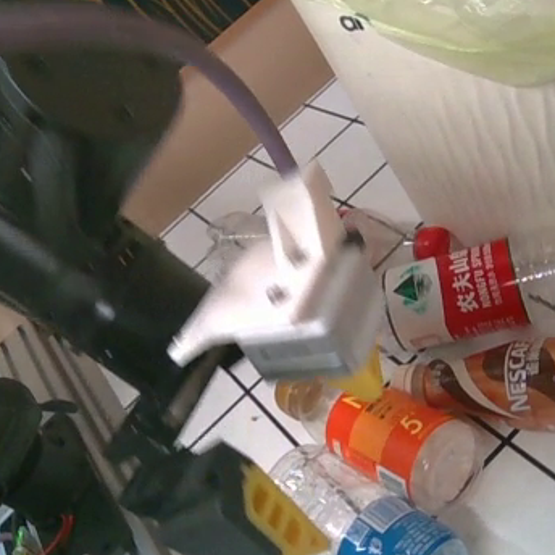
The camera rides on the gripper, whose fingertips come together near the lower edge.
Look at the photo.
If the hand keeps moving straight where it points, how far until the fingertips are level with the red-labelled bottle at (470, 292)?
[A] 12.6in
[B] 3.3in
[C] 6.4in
[A] 12.6in
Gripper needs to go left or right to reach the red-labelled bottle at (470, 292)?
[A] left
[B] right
[B] right
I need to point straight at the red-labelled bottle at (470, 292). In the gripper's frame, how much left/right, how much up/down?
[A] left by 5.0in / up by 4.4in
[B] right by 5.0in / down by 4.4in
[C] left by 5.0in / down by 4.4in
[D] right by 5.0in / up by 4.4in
[B] right by 5.0in / down by 4.4in
